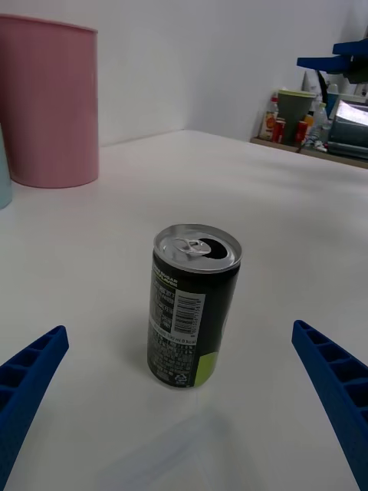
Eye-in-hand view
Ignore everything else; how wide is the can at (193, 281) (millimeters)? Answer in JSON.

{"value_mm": 48}

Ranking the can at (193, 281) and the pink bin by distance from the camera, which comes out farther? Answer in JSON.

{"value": "pink bin"}

